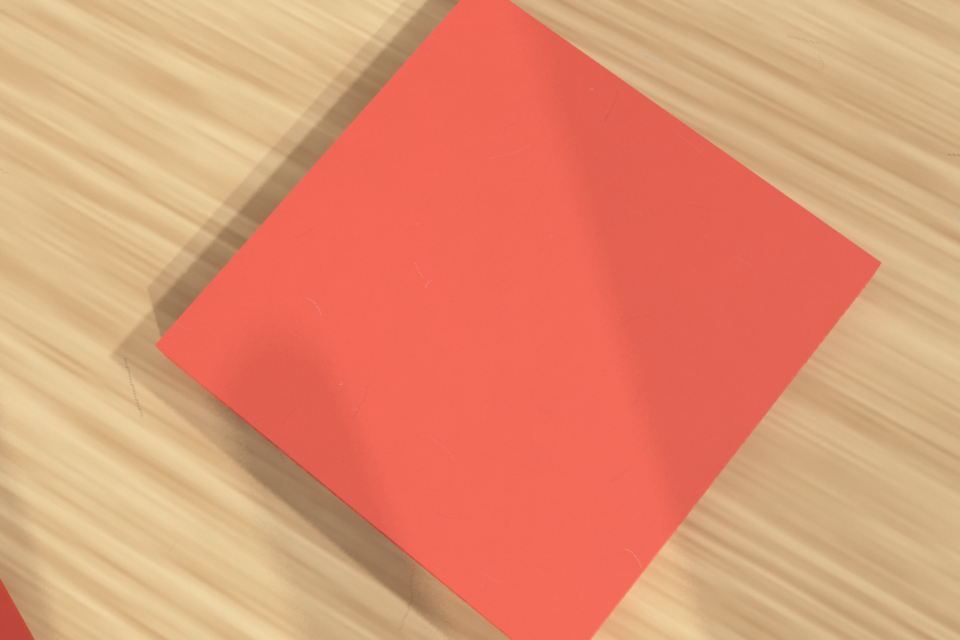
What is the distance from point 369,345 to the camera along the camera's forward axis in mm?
302

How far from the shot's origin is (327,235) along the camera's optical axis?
30.9cm

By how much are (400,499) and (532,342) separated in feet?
0.13

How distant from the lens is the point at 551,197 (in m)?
0.31

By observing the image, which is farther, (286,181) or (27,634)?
(286,181)

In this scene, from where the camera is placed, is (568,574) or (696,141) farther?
(696,141)

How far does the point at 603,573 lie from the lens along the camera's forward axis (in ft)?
0.94

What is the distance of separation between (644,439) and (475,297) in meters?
0.04

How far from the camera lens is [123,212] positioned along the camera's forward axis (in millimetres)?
323

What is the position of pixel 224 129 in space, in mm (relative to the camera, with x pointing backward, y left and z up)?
(-327, 55, 41)

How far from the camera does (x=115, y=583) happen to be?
0.30m

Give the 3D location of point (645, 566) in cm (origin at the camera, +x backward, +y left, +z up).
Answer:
(-28.7, -3.1, -4.7)

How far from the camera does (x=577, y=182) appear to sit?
30.9 cm

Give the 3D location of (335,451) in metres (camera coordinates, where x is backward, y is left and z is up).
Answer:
(-0.296, 0.028, -0.026)

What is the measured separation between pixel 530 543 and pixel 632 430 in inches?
1.16

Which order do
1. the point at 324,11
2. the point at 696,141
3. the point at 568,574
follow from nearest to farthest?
1. the point at 568,574
2. the point at 696,141
3. the point at 324,11

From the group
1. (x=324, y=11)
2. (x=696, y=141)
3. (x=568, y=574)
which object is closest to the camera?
(x=568, y=574)

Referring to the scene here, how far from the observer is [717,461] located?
29.2 centimetres

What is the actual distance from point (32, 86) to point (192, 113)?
0.120ft

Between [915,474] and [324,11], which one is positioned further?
[324,11]

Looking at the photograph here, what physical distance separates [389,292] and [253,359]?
0.03m

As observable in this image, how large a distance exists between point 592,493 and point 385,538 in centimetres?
4.3

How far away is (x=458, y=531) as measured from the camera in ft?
0.95
